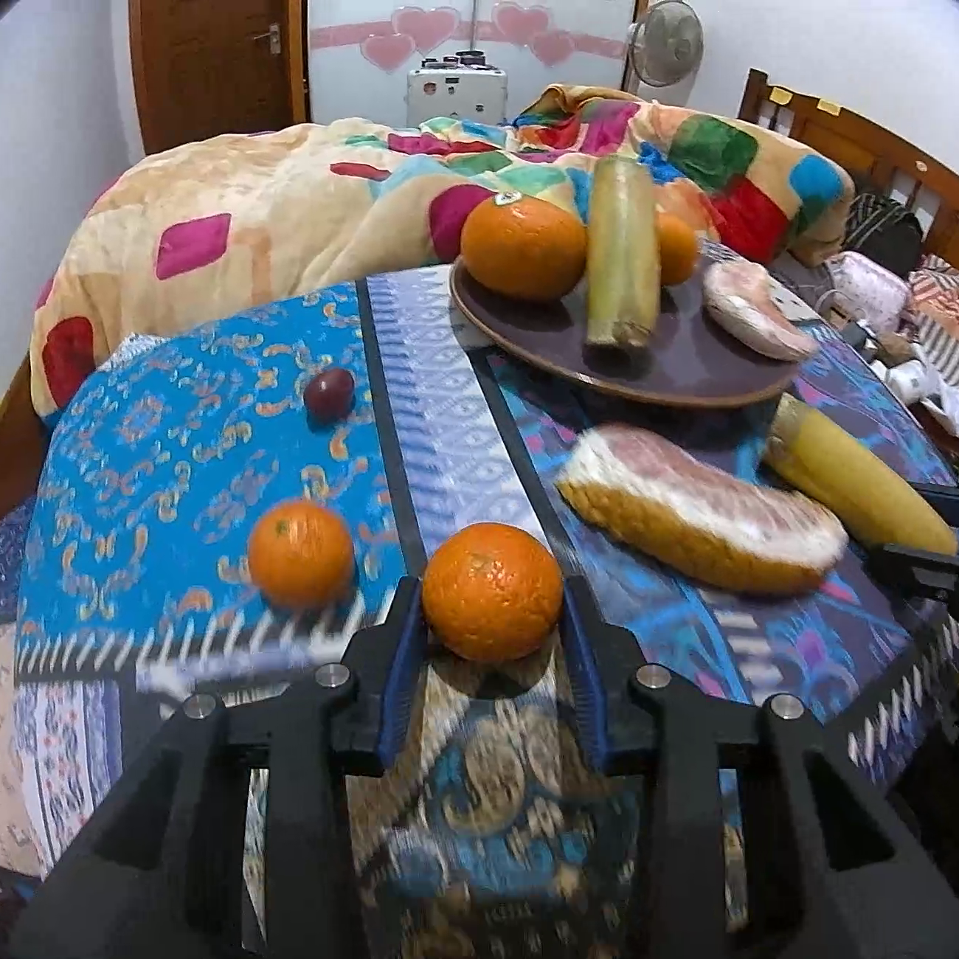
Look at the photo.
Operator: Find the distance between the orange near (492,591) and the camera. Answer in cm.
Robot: 10.2 centimeters
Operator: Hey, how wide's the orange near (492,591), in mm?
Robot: 35 millimeters
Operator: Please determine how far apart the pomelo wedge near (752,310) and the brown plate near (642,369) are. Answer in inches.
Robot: 3.0 inches
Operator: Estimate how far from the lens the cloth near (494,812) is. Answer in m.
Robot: 0.094 meters
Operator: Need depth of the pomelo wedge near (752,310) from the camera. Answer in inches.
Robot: 7.8 inches
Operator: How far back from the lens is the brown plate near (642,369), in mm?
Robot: 198 millimeters
